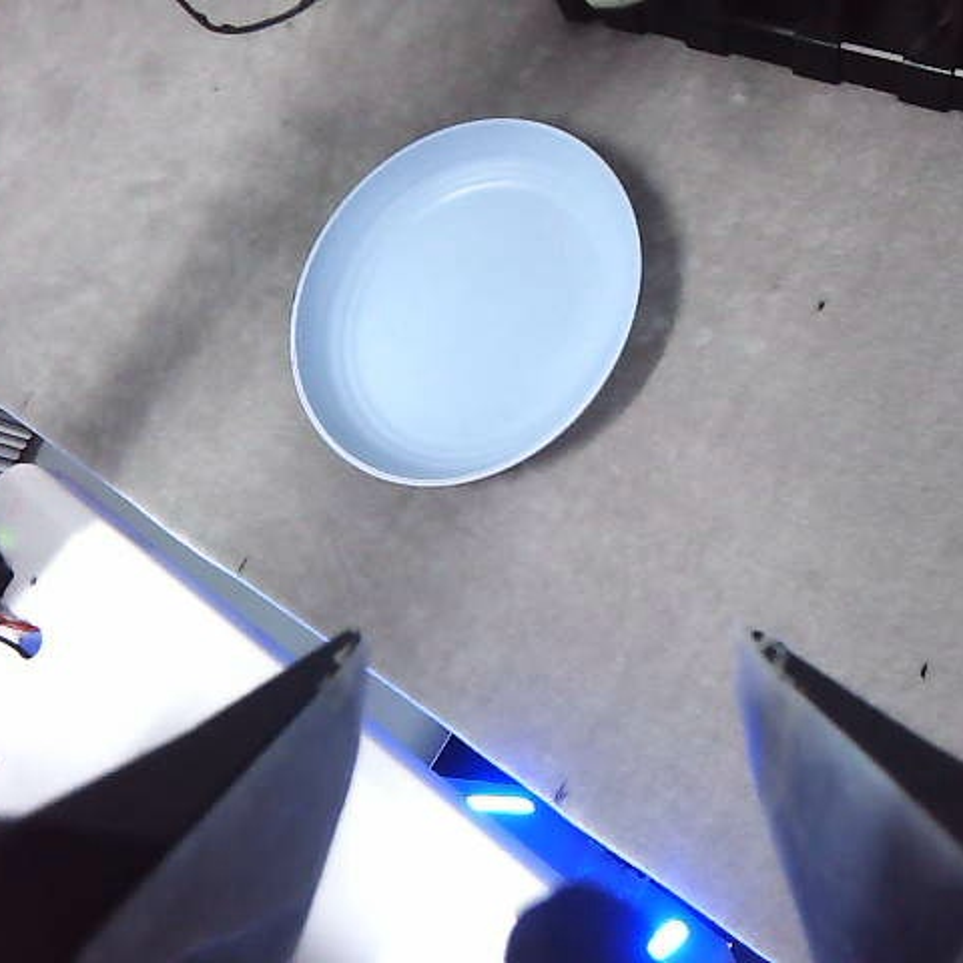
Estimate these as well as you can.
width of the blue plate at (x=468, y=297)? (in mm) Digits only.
198
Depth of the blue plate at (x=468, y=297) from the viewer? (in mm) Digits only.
484
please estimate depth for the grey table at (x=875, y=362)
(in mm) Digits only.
398
